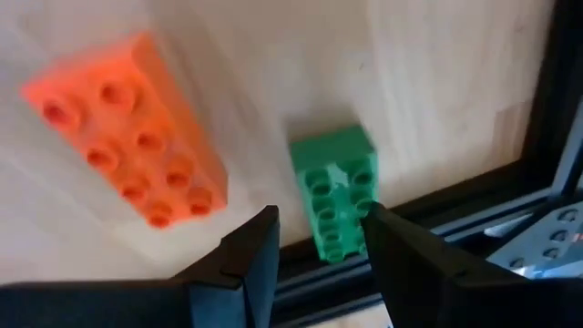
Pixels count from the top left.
Prompt: What lateral offset do the fingertips have to make up to be aligned with the longer orange block located at 127,128?
1) 5.8 cm to the right
2) 5.8 cm to the left
Response: 2

Prompt: How far forward, along the gripper's axis, is the green block located at 336,186 from the tips of the jaws?
Response: 0.7 cm

Prompt: In the wrist-mounted camera's frame, is an up or a down shift needed to point at the longer orange block located at 127,128?
1) up
2) down
Response: 1

